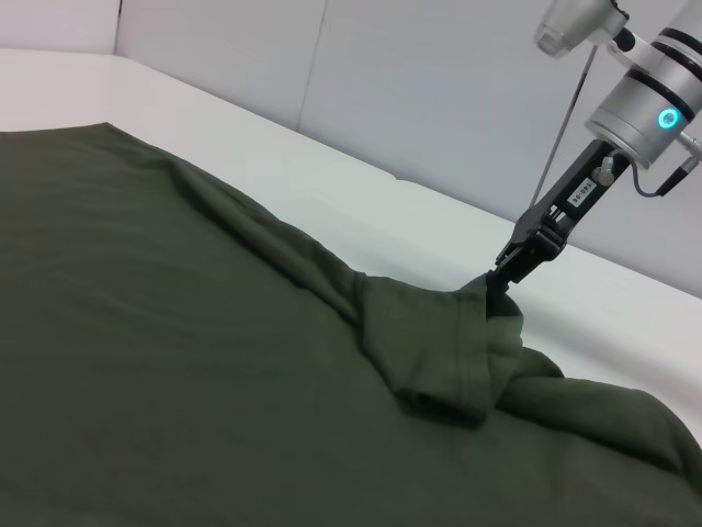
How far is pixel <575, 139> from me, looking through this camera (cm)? About 85.5 cm.
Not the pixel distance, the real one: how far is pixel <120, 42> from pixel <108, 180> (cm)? Approximately 63.4 cm.
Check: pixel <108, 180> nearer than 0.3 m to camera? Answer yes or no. No
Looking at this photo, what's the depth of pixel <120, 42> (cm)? It's about 117.4 cm away.
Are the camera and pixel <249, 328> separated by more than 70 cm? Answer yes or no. No
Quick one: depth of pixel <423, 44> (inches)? Somewhere near 36.4 in.
